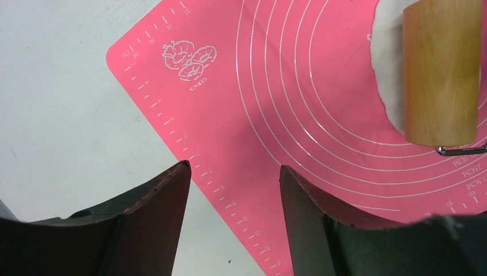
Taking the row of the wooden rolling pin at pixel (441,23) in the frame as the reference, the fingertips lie below it.
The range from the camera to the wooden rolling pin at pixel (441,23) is 149mm.
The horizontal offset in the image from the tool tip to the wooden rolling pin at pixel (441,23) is 126mm right.
